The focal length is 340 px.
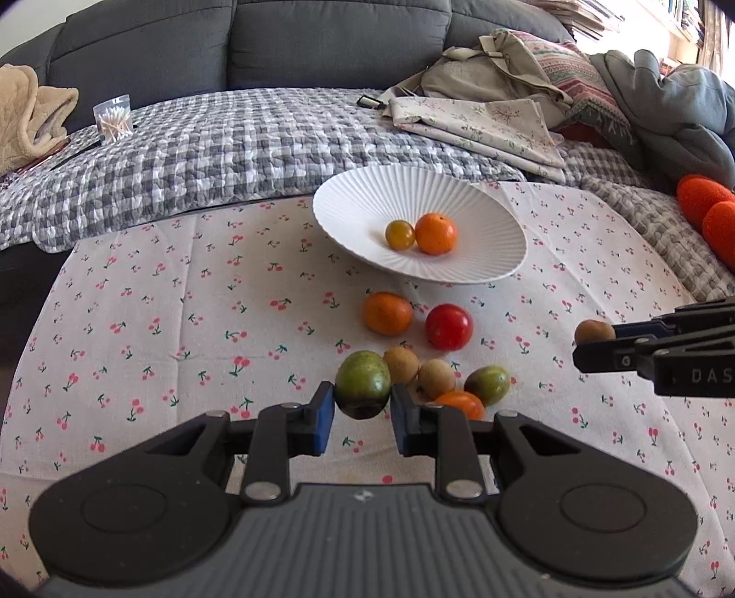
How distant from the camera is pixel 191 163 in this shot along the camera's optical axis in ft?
1.207

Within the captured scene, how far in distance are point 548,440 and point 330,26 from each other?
95.4 cm

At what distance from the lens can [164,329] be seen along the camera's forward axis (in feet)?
0.832

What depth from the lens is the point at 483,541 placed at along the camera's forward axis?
0.044 metres

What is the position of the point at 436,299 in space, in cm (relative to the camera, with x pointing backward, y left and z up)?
(-30.2, -6.6, 0.9)

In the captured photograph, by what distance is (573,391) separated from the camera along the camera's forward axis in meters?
0.235

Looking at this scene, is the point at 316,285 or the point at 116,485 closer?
the point at 116,485

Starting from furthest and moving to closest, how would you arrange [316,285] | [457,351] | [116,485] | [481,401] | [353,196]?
1. [353,196]
2. [316,285]
3. [457,351]
4. [481,401]
5. [116,485]

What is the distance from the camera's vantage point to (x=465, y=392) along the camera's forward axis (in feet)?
0.693

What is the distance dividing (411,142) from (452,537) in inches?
19.38

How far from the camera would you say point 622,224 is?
40.9 cm

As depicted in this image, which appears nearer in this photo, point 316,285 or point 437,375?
point 437,375

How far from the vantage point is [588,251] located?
37.9 cm

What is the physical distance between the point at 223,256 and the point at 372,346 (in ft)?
0.593

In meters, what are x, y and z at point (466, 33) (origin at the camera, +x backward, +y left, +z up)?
(-0.730, -0.303, 0.811)

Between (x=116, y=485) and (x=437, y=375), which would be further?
(x=437, y=375)

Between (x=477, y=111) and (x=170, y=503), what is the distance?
72.3cm

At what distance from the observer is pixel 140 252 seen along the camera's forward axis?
0.321 m

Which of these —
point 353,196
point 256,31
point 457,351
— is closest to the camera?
point 457,351

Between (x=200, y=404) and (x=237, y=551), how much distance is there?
0.197m

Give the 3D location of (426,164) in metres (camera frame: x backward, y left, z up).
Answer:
(-0.435, -0.088, 0.198)

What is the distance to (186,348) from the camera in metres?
0.244

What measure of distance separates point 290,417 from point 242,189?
350 mm
